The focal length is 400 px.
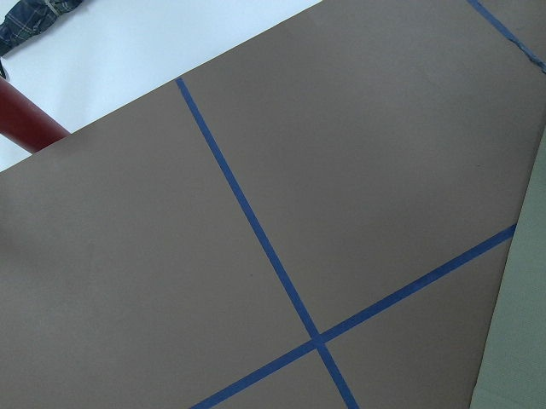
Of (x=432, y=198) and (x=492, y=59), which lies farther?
(x=492, y=59)

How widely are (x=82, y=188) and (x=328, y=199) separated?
32.9 cm

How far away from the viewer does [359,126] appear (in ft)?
1.650

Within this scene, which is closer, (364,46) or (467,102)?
(467,102)

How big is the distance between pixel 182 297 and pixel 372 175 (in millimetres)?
266

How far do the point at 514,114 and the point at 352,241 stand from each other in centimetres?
25.1

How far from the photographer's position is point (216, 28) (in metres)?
0.728

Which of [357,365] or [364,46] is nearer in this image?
[357,365]

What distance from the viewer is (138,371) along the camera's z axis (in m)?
0.441

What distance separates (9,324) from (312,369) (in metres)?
0.371

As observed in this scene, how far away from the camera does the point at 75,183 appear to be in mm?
538

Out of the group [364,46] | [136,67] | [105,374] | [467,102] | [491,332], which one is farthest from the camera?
[136,67]

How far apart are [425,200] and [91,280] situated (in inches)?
16.17

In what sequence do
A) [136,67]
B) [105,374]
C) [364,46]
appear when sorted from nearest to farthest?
1. [105,374]
2. [364,46]
3. [136,67]

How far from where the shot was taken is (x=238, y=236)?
477mm

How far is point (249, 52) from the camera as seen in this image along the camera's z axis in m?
0.570

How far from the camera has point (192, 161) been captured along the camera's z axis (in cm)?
52.3

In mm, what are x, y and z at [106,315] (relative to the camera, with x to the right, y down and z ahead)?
(-198, 129, 469)

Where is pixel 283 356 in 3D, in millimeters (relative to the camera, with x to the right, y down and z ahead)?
(11, 160, 423)

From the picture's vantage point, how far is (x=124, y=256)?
0.491 m

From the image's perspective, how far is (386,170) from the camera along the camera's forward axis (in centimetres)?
47.7

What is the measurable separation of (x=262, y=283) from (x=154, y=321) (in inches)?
5.20

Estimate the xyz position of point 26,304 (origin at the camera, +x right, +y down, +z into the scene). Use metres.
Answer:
(-0.306, 0.121, 0.489)
